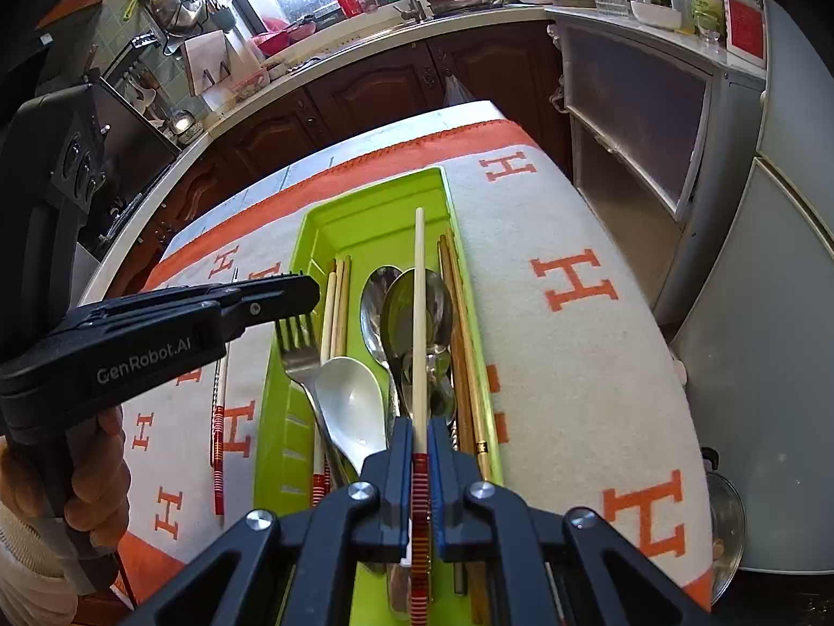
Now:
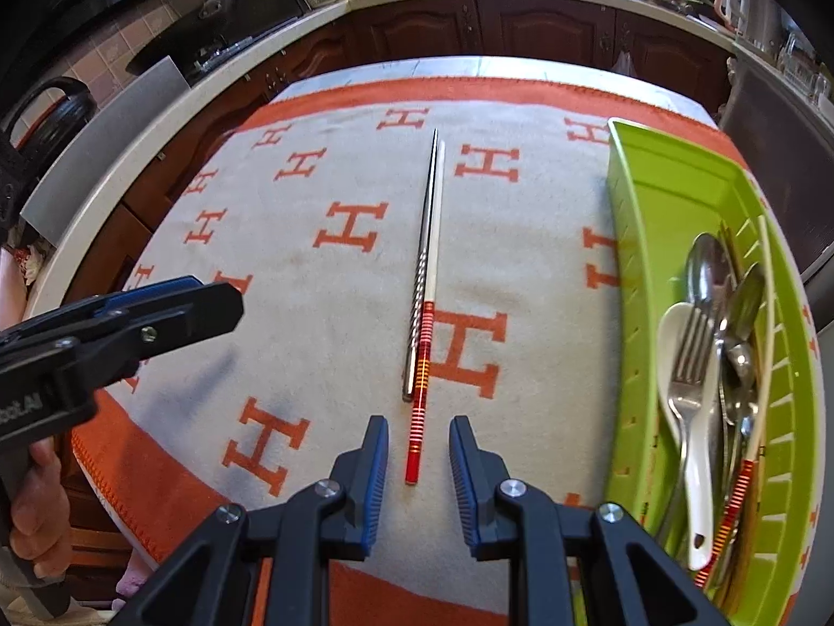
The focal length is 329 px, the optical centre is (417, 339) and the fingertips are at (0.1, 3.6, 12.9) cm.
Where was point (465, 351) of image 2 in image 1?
[237, 431]
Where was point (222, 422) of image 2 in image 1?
[151, 505]
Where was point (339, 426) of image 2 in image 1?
[192, 491]
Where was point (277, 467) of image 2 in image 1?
[174, 522]
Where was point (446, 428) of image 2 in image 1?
[231, 480]
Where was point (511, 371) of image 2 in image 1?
[255, 437]
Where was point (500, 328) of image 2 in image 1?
[251, 411]
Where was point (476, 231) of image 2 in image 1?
[245, 346]
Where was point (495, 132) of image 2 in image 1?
[270, 251]
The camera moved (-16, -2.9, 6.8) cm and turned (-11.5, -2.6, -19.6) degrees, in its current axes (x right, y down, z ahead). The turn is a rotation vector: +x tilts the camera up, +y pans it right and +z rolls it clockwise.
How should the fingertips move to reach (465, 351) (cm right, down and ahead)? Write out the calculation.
In image 1: (237, 431)
Lens distortion: too large to triangulate
Depth by eye ≈ 16.0 cm
Right of the camera = (x - centre x) · depth / focal length = (465 - 417) · 16.0 / 329 = 2.3 cm
Down from the camera = (y - centre y) · depth / focal length = (351 - 339) · 16.0 / 329 = 0.6 cm
Offset = (right, down, depth) - fingertips = (2.3, 0.6, 16.0) - (0.1, 3.6, 12.9) = (2.2, -3.0, 3.1) cm
Is that point where the fingertips would close? no
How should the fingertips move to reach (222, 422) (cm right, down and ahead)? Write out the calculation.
In image 1: (151, 505)
Lens distortion: too large to triangulate
Depth by eye ≈ 17.0 cm
Right of the camera ≈ -11.8 cm
Down from the camera ≈ 5.0 cm
Offset = (right, down, depth) - fingertips = (-11.8, 5.0, 17.0) - (0.1, 3.6, 12.9) = (-11.9, 1.4, 4.1) cm
Is that point where the fingertips would close? no
